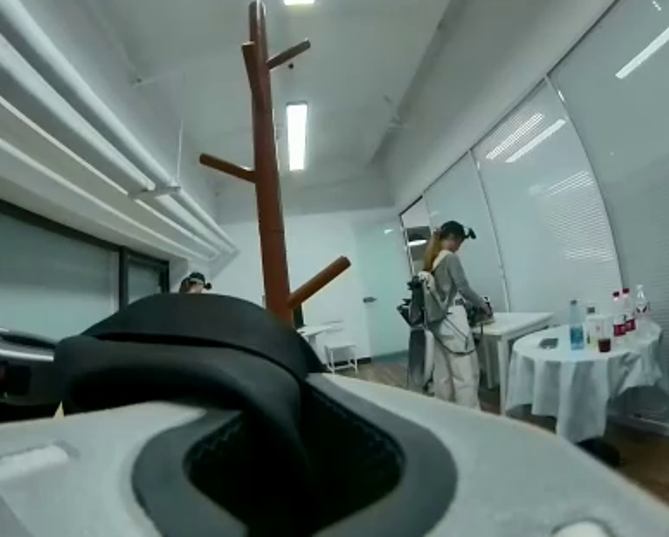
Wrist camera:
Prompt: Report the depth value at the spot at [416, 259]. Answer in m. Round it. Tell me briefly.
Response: The camera is 4.3 metres from the spot at [416, 259].

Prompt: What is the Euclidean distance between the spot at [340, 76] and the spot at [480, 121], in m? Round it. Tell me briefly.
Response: About 1.6 metres, straight-line.

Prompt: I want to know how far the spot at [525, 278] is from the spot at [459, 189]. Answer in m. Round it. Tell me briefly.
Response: Roughly 1.2 metres.

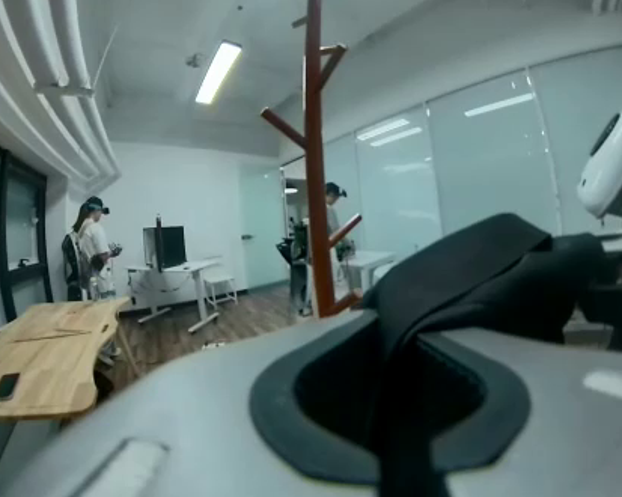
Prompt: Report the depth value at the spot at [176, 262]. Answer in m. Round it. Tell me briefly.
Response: The camera is 3.0 metres from the spot at [176, 262].

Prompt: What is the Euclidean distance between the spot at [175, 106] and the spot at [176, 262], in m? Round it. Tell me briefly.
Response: About 2.7 metres, straight-line.

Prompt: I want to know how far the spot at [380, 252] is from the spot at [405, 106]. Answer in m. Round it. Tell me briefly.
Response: Roughly 1.8 metres.

